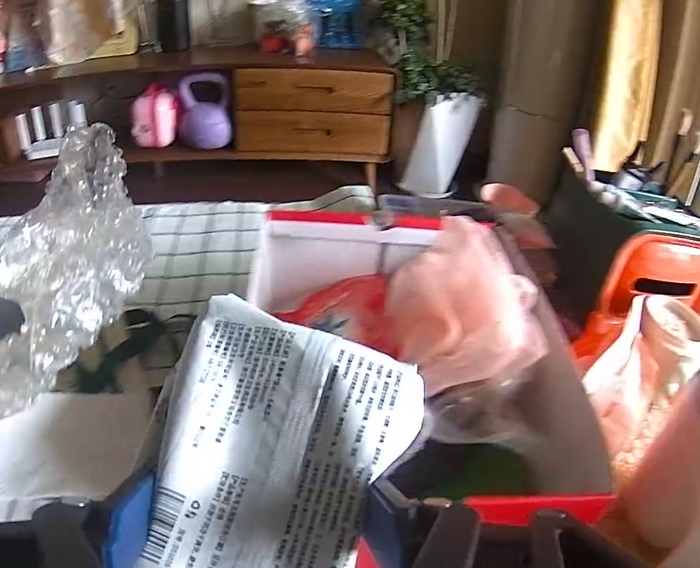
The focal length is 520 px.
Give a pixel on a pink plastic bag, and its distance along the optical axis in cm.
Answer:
(467, 299), 33.4 cm

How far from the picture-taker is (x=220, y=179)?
1879 mm

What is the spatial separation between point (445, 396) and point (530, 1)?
1633 mm

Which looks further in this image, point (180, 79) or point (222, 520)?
point (180, 79)

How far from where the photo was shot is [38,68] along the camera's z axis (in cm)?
163.0

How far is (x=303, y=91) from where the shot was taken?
1621 millimetres

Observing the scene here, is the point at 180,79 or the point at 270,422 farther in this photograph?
the point at 180,79

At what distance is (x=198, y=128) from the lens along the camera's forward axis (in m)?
1.661

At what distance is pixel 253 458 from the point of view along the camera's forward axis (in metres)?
0.127

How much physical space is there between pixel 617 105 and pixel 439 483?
1488 millimetres

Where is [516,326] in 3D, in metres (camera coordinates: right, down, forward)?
(0.106, 0.024, 0.321)

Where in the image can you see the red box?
[538,500]

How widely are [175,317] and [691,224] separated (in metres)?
0.548

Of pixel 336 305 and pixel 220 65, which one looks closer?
pixel 336 305

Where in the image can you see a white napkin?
[58, 440]

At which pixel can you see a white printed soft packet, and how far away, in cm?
(284, 426), 13.1 cm

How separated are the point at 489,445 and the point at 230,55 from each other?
1.660m

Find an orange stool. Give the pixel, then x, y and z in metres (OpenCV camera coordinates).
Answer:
(650, 279), at (0.317, -0.016, 0.487)

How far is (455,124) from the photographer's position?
1.755 metres

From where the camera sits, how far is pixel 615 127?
4.686 ft

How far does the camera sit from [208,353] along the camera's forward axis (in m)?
0.136

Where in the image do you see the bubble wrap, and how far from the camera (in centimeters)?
(73, 249), 16.1 centimeters

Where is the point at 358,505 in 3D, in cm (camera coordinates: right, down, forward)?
(0.3, 5.5, 12.4)
